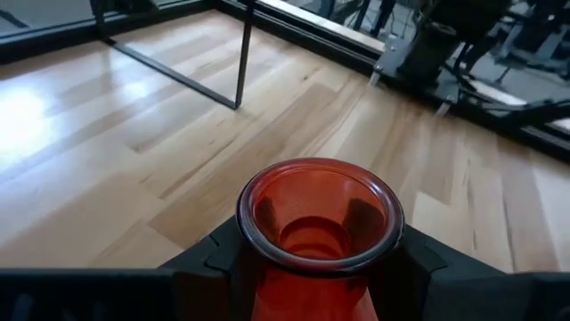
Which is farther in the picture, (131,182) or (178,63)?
(178,63)

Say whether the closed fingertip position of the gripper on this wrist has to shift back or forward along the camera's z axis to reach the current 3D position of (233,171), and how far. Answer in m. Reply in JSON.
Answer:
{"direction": "forward", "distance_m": 0.140}

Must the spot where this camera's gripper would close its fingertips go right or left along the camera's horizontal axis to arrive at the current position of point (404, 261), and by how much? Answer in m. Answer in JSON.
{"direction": "right", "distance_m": 0.017}

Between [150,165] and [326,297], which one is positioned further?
[150,165]

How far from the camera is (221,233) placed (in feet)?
0.25

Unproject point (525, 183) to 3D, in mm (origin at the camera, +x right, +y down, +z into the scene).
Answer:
(285, 24, 341)

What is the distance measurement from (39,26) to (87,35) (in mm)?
46

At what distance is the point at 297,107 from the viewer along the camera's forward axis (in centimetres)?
34.5

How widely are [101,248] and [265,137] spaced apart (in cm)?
16.8

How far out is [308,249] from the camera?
0.10 m

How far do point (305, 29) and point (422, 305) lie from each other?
1.716ft

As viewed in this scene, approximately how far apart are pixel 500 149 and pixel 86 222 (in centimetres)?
47.1

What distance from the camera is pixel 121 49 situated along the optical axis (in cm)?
34.6

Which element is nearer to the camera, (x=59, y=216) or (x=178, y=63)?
(x=59, y=216)

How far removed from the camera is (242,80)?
29.6cm

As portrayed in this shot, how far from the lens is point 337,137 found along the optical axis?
320mm

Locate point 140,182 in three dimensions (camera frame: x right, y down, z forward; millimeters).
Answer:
(-112, 15, 220)

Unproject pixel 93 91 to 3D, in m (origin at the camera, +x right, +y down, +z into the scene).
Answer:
(-0.191, -0.071, 0.281)

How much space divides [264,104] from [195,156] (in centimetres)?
11.6

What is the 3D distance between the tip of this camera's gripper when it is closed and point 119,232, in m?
0.15

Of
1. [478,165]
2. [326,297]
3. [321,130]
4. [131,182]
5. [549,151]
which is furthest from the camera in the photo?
[549,151]

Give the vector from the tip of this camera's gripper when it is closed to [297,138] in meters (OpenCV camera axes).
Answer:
(0.001, -0.045, 0.193)

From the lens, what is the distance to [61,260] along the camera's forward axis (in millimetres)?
169

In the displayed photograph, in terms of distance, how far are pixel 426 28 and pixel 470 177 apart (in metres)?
0.21

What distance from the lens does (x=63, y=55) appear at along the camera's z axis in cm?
31.2

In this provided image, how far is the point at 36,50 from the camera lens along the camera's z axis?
0.984 ft

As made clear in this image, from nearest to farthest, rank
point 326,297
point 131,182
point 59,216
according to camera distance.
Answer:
point 326,297 < point 59,216 < point 131,182
